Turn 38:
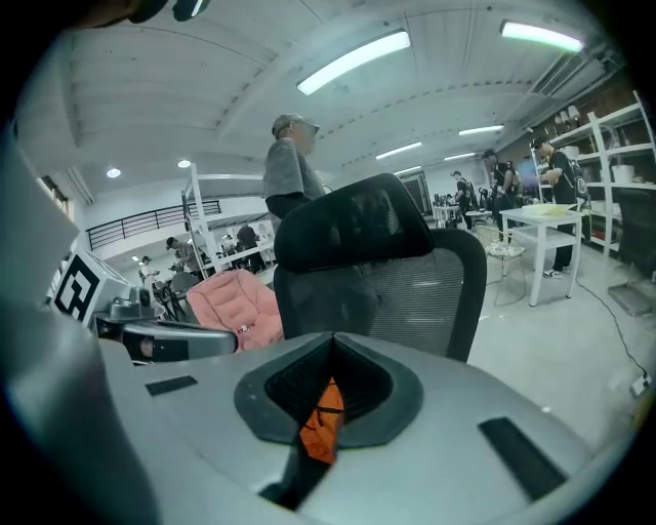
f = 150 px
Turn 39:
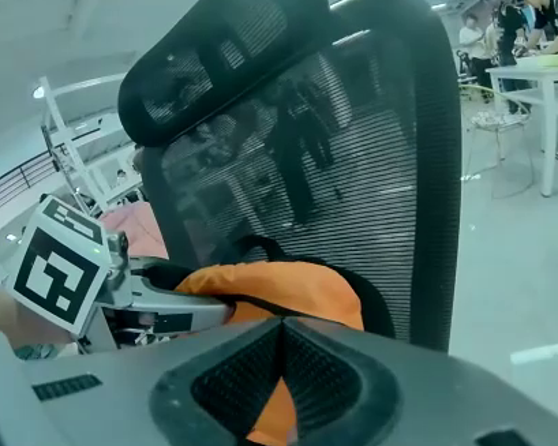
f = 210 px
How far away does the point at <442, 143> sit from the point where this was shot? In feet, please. 0.5 feet.
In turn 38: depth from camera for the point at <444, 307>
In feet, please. 0.8 feet.
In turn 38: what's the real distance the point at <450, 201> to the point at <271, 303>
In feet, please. 18.9 feet.
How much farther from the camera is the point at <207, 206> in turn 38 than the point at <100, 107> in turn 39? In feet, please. 15.3 feet.
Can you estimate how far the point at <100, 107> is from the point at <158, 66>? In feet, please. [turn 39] 6.9 feet.
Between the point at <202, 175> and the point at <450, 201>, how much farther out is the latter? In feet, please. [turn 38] 9.8 feet.
